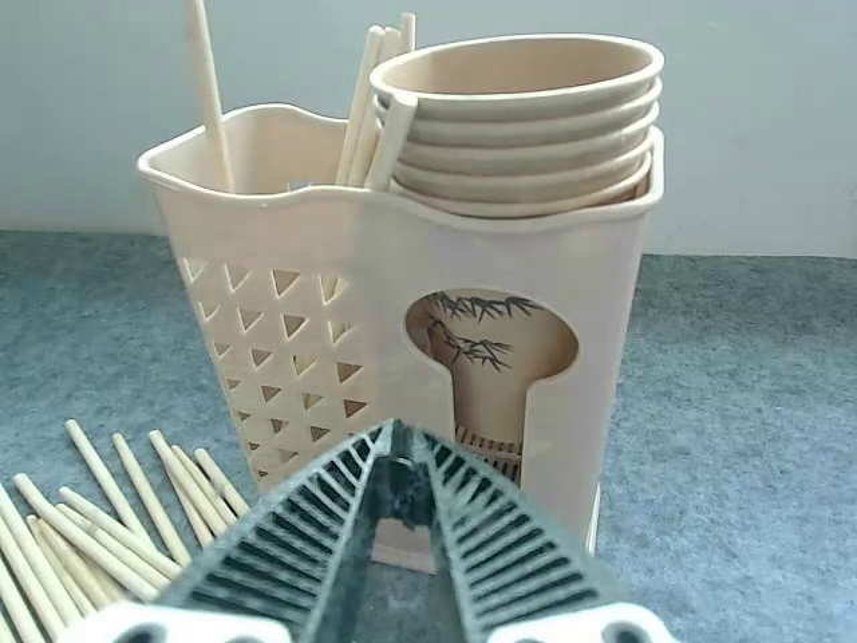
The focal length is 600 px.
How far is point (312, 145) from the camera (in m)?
0.227
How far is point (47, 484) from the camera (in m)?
0.284
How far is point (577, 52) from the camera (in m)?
0.179
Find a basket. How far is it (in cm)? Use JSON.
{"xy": [309, 336], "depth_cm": 18.8}
